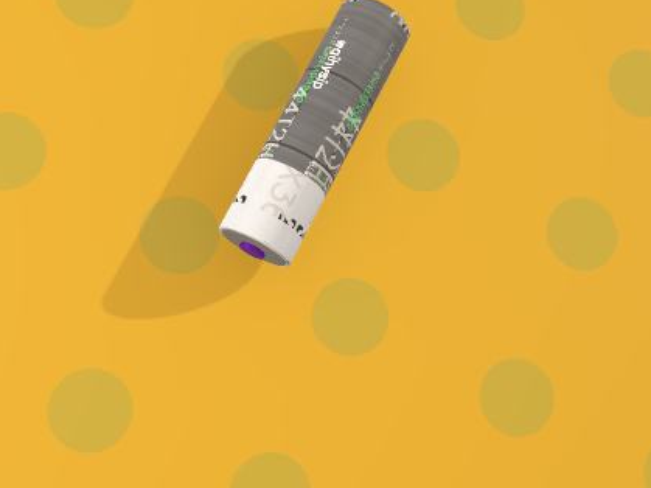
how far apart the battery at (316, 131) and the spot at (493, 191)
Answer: About 5.2cm.
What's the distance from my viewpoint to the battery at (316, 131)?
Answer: About 22.5cm.
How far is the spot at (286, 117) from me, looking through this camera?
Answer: About 22.8cm.
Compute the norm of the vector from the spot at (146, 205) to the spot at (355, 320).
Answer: About 5.6cm.
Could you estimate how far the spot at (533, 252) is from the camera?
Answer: About 24.7cm.
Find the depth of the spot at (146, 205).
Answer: About 23.4cm.
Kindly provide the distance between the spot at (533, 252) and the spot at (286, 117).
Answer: About 7.1cm.
